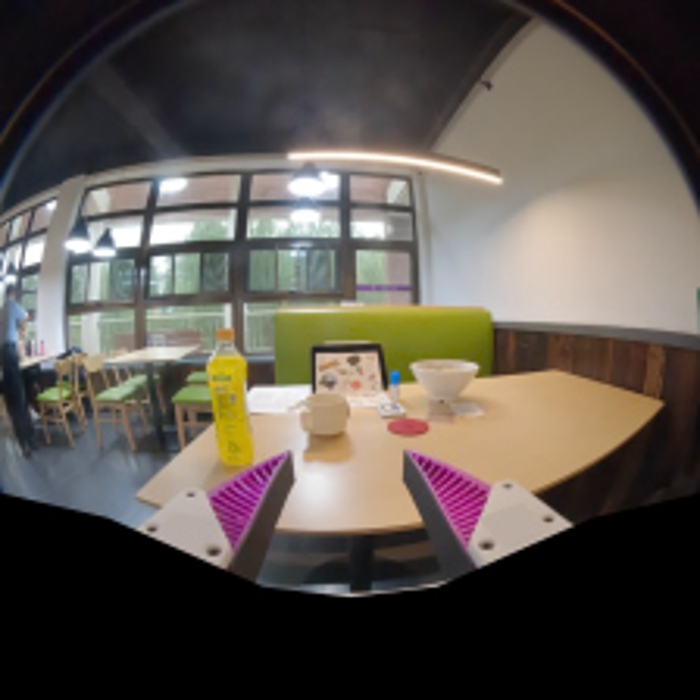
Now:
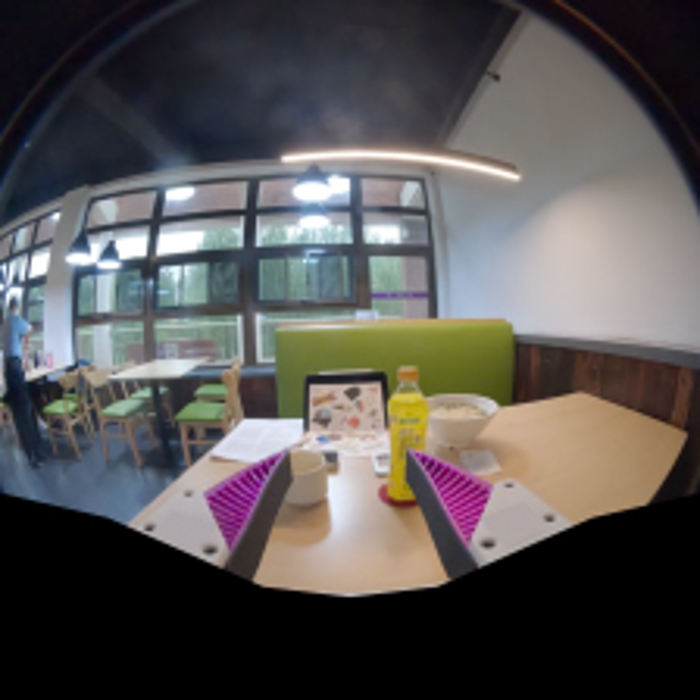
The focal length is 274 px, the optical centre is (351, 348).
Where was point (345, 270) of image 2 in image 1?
[332, 263]
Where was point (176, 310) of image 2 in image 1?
[167, 300]
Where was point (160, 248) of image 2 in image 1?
[153, 238]
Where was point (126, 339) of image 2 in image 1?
[114, 329]
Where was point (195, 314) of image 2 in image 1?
[185, 303]
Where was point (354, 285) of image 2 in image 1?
[341, 278]
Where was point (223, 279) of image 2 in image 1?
[214, 269]
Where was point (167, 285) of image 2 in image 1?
[157, 275]
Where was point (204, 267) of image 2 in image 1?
[195, 257]
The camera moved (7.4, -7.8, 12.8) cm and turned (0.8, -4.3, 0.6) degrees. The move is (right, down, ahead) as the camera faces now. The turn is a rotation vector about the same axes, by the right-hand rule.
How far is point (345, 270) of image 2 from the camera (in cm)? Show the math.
In image 1: (332, 263)
Lens distortion: small
Corrected for the turn = (332, 263) rotated by (-0.8, 4.3, -0.6) degrees = (352, 267)
Disparity in x = 352 − 345 = 7 px, too small to triangulate
Estimated depth ≈ 324.9 cm
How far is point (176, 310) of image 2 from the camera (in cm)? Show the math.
In image 1: (167, 300)
Lens distortion: too large to triangulate
Estimated depth ≈ 286.9 cm
